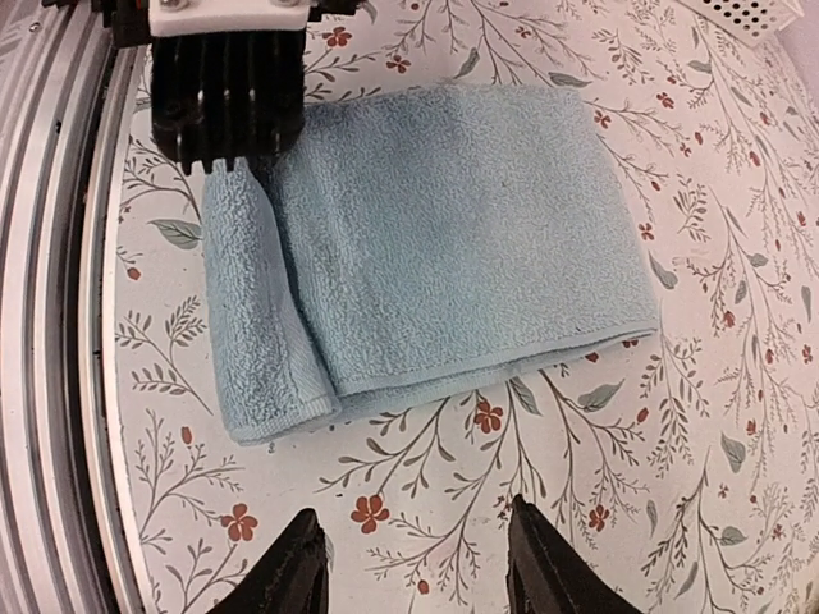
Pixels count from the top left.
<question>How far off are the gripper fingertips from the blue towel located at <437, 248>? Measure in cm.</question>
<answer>~14.0 cm.</answer>
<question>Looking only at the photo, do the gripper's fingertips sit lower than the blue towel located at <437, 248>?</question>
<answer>Yes.</answer>
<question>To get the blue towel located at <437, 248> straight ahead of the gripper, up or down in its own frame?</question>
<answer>Up.</answer>
